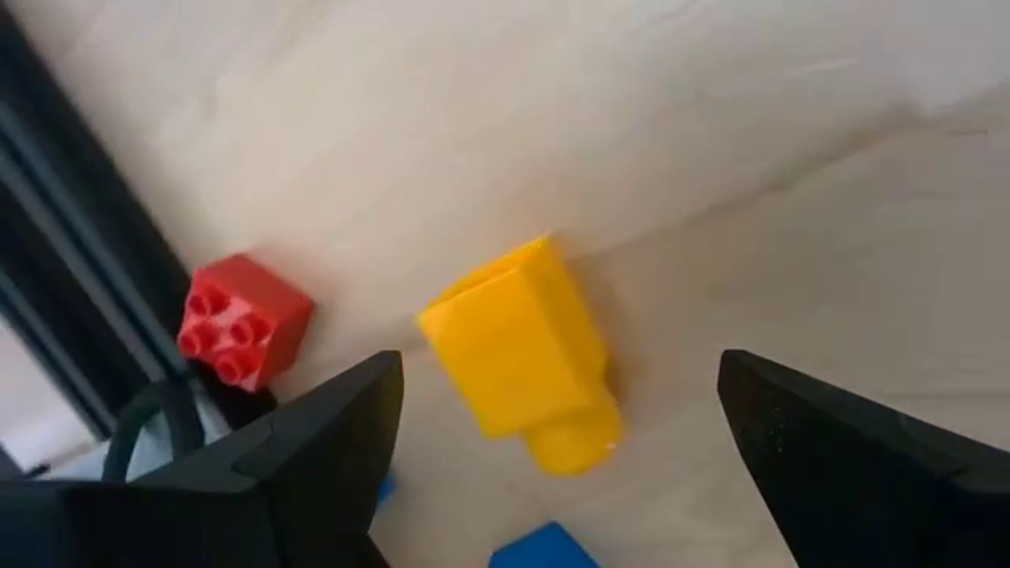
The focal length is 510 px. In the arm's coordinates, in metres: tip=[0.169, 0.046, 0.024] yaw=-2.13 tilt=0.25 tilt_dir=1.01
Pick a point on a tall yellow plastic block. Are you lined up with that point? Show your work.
Tall yellow plastic block: pixel (507, 325)
Where the gripper would land: (561, 362)
Offset right in the picture ≈ -0.013 m
Offset up in the picture ≈ 0.007 m
Picture right, in the arm's axes = (cos(yaw), sin(yaw)) = (cos(-2.13), sin(-2.13)) = (-0.531, -0.848)
Picture up, in the arm's axes = (-sin(yaw), cos(yaw)) = (0.848, -0.531)
Move = offset right · picture right + offset up · picture up = -0.013 · (-0.531, -0.848) + 0.007 · (0.848, -0.531) = (0.013, 0.007) m
Goal = tip + move = (0.169, 0.046) + (0.013, 0.007) = (0.182, 0.053) m
Distance to move = √(0.013² + 0.007²) = 0.015 m
Lined up (within 0.02 m)? 0.015 < 0.02, so yes
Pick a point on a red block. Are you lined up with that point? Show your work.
Red block: pixel (246, 316)
Where the gripper would land: (561, 362)
Offset right in the picture ≈ -0.100 m
Offset up in the picture ≈ -0.005 m (measured in the arm's xy plane; from this camera angle, the point appears above the landing spot)
Picture right, in the arm's axes = (cos(yaw), sin(yaw)) = (cos(-2.13), sin(-2.13)) = (-0.531, -0.848)
Picture up, in the arm's axes = (-sin(yaw), cos(yaw)) = (0.848, -0.531)
Move = offset right · picture right + offset up · picture up = -0.100 · (-0.531, -0.848) + (-0.005) · (0.848, -0.531) = (0.049, 0.087) m
Goal = tip + move = (0.169, 0.046) + (0.049, 0.087) = (0.218, 0.133) m
Distance to move = √(0.049² + 0.087²) = 0.100 m
Lined up (within 0.02 m)? 0.100 ≥ 0.02, so no
